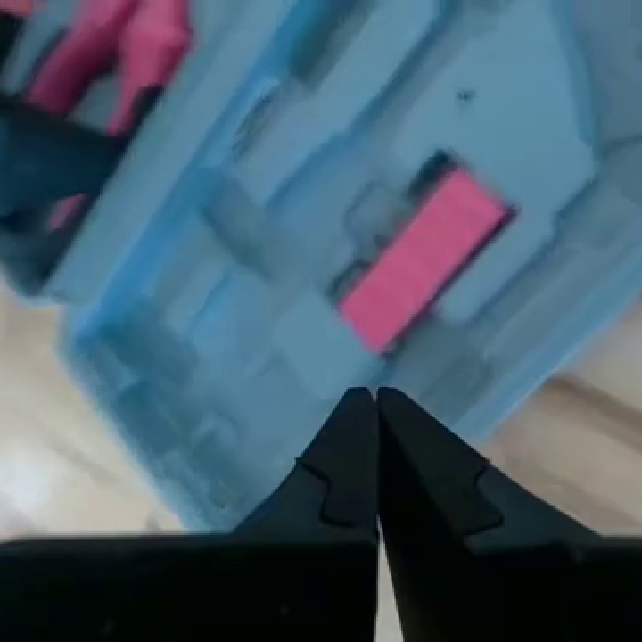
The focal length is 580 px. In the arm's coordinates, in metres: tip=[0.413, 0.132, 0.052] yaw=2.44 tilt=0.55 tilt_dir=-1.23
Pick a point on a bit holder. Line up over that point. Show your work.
Bit holder: at (423, 259)
Spot straight below the gripper: (460, 374)
Offset right in the picture: about -0.009 m
Offset up in the picture: about 0.031 m
Picture right, in the arm's axes = (cos(yaw), sin(yaw)) = (cos(2.44), sin(2.44)) = (-0.764, 0.645)
Picture up, in the arm's axes = (-sin(yaw), cos(yaw)) = (-0.645, -0.764)
Move = offset right * picture right + offset up * picture up = -0.009 * (-0.764, 0.645) + 0.031 * (-0.645, -0.764) = (-0.013, -0.029) m
Target = tip + move = (0.413, 0.132) + (-0.013, -0.029) = (0.400, 0.103) m
Length of the move = sqrt((-0.013)^2 + (-0.029)^2) = 0.032 m
Lined up to begin with (within 0.02 m)? 0.032 >= 0.02, so no
